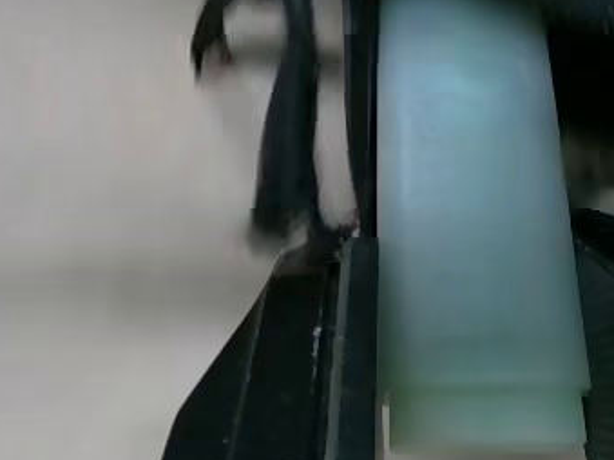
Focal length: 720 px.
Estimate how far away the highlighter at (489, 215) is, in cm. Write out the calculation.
True span ≈ 2.2 cm
Edge pixels: (379, 218), (567, 214)
Apparent span = √((567 − 379)² + (218 − 214)²) = 188 px
Distance from the camera = focal length × true span ÷ apparent span = 720 × 2.2 ÷ 188 = 8.4 cm
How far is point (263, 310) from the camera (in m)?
0.070
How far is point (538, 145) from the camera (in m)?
0.085
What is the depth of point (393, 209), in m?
0.084
